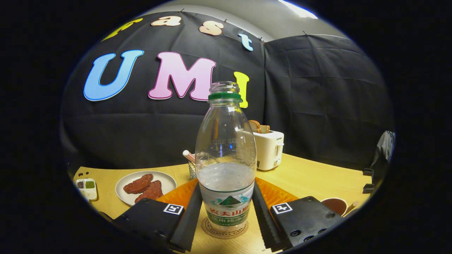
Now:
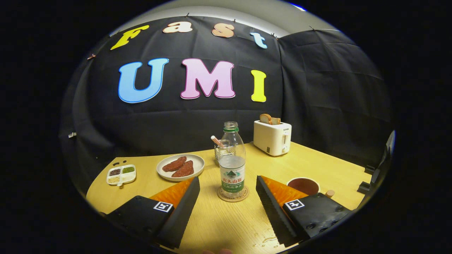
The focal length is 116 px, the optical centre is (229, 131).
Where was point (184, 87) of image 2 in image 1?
[154, 84]
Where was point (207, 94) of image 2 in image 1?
[181, 94]
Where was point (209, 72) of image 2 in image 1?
[187, 68]
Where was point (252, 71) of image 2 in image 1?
[235, 73]
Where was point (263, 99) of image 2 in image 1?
[245, 105]
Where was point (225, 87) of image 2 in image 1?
[203, 88]
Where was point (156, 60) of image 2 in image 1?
[130, 52]
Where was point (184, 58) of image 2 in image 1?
[161, 51]
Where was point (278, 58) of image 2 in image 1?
[262, 62]
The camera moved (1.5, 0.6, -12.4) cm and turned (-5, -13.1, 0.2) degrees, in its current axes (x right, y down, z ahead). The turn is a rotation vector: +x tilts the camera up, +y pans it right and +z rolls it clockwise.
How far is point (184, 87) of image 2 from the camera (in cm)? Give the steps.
Match in image 1: (154, 84)
Lens distortion: too large to triangulate
Estimated depth ≈ 54.9 cm
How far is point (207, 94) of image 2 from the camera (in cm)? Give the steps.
Match in image 1: (181, 94)
Lens distortion: too large to triangulate
Estimated depth ≈ 62.3 cm
